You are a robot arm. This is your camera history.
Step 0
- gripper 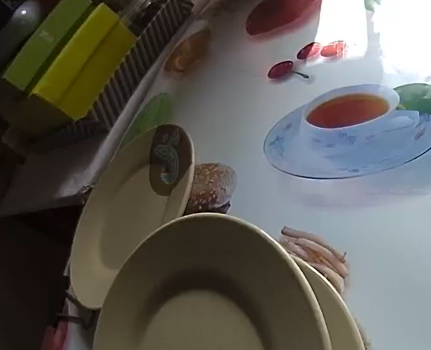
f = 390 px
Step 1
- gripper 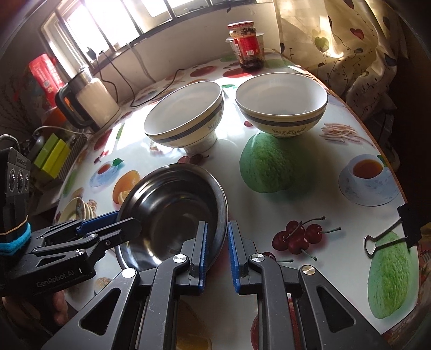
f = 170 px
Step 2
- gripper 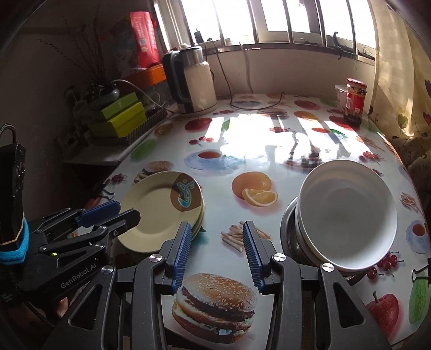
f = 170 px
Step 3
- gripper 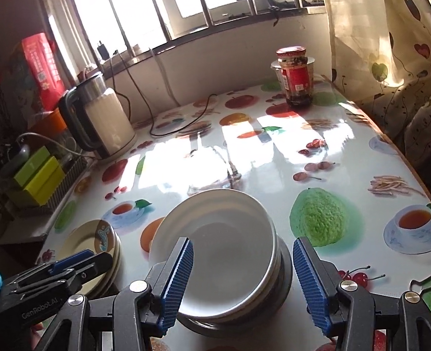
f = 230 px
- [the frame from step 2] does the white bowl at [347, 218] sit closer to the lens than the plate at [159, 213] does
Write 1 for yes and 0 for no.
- 1
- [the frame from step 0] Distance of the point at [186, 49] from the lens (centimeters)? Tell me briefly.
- Approximately 42.7 cm.
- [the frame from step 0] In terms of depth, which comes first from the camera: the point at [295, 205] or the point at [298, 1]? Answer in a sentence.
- I'd say the point at [295, 205].
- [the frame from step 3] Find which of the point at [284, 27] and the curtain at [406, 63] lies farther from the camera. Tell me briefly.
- Farther: the point at [284, 27]
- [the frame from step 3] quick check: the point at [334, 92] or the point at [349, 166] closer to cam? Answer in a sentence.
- The point at [349, 166] is closer to the camera.
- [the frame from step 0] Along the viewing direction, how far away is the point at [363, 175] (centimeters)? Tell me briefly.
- Close to 18.3 cm.
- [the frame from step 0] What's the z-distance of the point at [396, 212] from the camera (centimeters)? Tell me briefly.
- Maybe 16.1 cm.
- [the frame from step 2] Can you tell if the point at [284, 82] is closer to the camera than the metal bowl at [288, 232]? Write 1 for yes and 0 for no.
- 0
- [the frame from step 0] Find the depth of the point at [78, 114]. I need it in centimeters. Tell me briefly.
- Roughly 47.8 cm from the viewpoint.
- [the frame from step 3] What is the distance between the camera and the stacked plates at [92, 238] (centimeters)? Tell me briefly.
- Estimated at 33.0 cm.
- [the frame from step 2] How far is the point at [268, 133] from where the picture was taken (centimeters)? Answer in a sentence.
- It's about 36.6 cm away.
